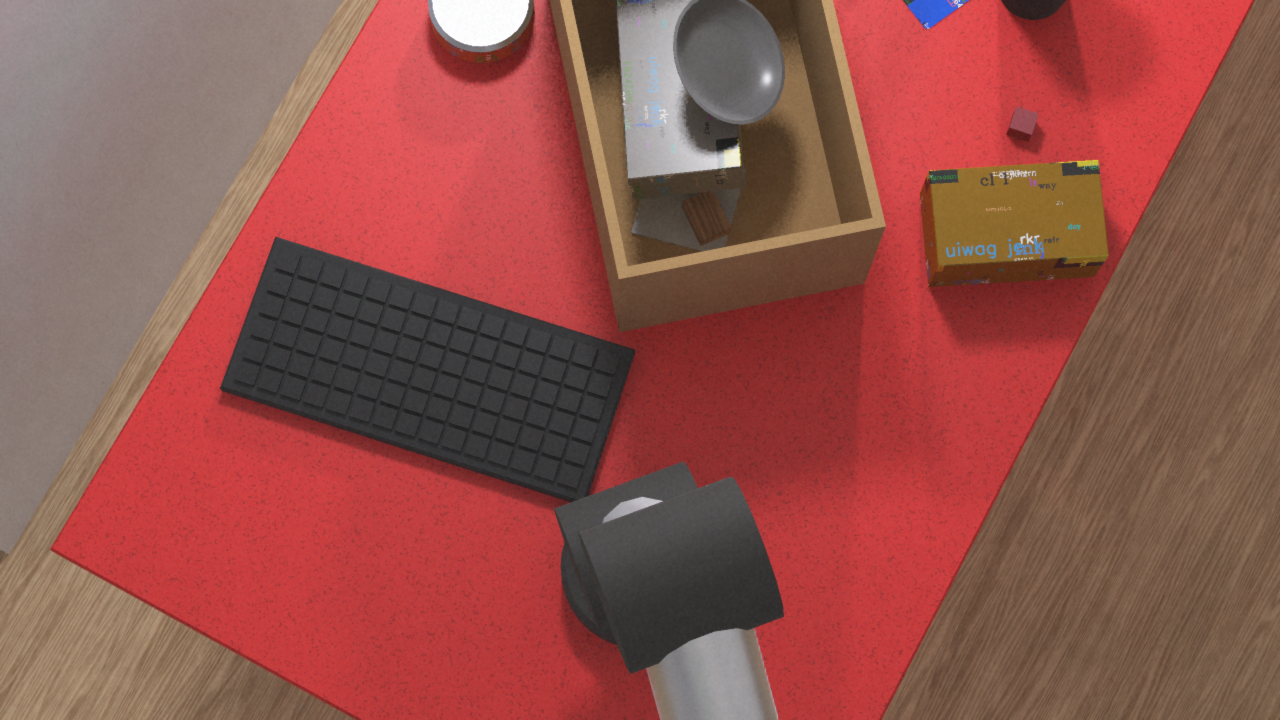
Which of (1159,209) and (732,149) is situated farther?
(1159,209)

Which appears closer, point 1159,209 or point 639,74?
point 639,74

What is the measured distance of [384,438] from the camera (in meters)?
2.015

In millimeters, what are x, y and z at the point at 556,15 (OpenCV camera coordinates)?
(-66, -272, 2039)

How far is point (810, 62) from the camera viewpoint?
2.056 m

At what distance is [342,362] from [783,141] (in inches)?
15.60

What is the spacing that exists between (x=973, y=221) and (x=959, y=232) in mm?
14

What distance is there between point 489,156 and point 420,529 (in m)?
0.308

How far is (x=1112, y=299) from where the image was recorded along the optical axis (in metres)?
2.718

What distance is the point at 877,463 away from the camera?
79.79 inches

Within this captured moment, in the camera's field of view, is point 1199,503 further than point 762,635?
Yes

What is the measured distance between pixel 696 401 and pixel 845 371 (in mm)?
121

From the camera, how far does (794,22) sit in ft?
6.899

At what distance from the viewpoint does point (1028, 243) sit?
1.997 metres

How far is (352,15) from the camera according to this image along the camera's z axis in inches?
109.49

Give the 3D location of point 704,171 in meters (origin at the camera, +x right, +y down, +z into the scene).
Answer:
(0.049, -0.145, 1.979)

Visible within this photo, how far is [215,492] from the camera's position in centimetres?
201.8

